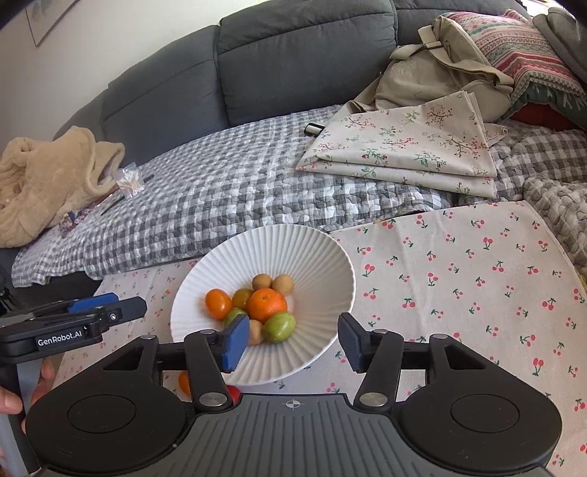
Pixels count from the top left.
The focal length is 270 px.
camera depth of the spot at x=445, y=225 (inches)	12
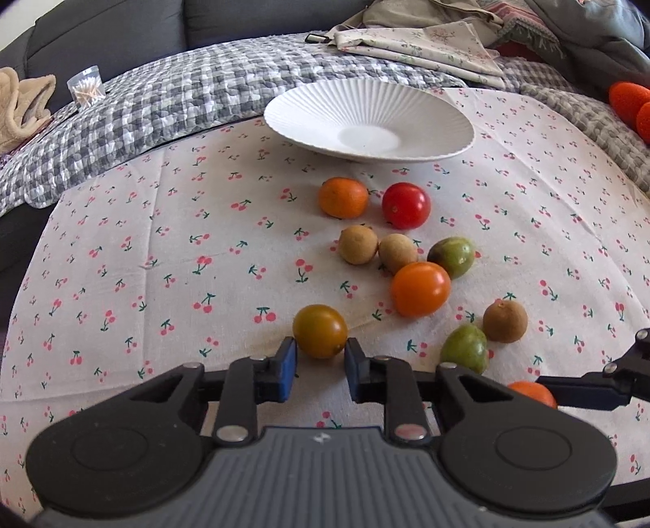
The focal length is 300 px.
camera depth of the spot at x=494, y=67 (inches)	15
